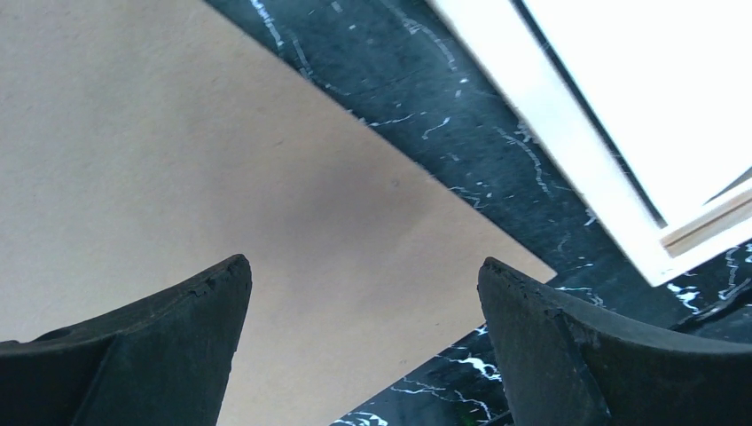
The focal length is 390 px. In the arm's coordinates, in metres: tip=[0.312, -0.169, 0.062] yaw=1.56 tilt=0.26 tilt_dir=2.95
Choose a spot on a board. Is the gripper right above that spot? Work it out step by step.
Board: pixel (177, 133)
Spot straight below the gripper: (359, 202)
Error right in the image: about -0.074 m
Error up in the image: about 0.037 m
Image right, in the arm's axes = (cos(yaw), sin(yaw)) = (cos(1.56), sin(1.56)) = (0.011, 1.000)
Image up, in the arm's axes = (-sin(yaw), cos(yaw)) = (-1.000, 0.011)
Move = error right * image right + error up * image up = -0.074 * (0.011, 1.000) + 0.037 * (-1.000, 0.011) = (-0.038, -0.074) m
Goal = tip + move = (0.312, -0.169) + (-0.038, -0.074) = (0.274, -0.243) m
Distance to move = sqrt((-0.038)^2 + (-0.074)^2) = 0.083 m
Lined up (within 0.02 m)? 0.083 >= 0.02, so no
